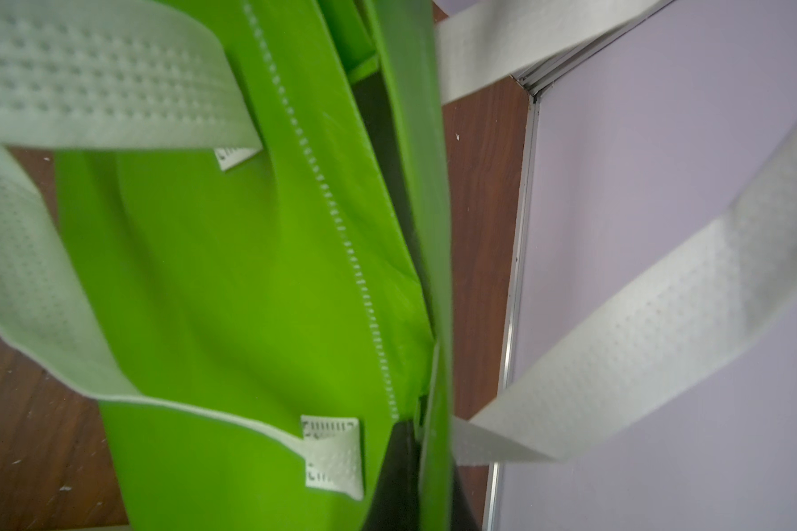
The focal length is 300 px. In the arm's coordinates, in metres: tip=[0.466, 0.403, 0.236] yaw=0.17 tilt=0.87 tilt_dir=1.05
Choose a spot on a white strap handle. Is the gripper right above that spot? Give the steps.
White strap handle: at (693, 313)
Spot straight below the gripper: (382, 427)
Gap right in the image ≈ 0.031 m
Gap up in the image ≈ 0.036 m
Image right, in the arm's axes = (cos(yaw), sin(yaw)) = (cos(0.17), sin(0.17)) = (0.986, 0.169)
Image up, in the arm's axes = (-sin(yaw), cos(yaw)) = (-0.169, 0.986)
Move = gap right × image right + gap up × image up = 0.031 × (0.986, 0.169) + 0.036 × (-0.169, 0.986) = (0.024, 0.041) m
Target = tip + move = (0.466, 0.403) + (0.024, 0.041) = (0.490, 0.444) m
Length of the move = √(0.024² + 0.041²) = 0.048 m
Lined up (within 0.02 m)? 0.048 ≥ 0.02, so no
